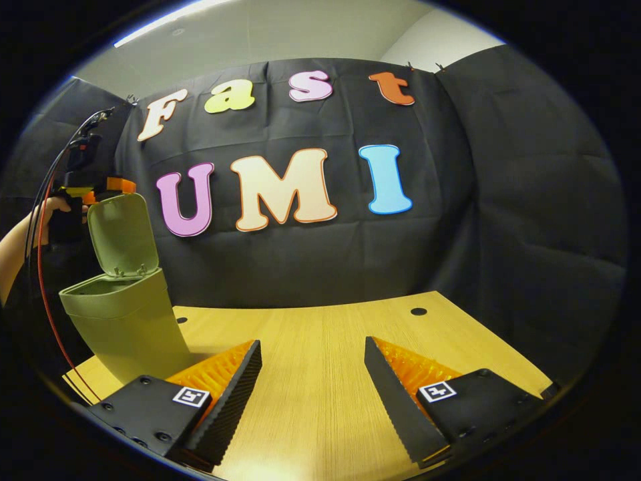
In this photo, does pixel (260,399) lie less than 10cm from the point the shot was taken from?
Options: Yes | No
No
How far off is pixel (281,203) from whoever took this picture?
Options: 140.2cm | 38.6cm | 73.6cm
73.6cm
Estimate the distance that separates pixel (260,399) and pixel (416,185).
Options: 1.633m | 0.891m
0.891m
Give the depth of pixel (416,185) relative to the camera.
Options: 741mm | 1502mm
741mm
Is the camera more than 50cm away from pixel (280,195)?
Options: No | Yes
Yes
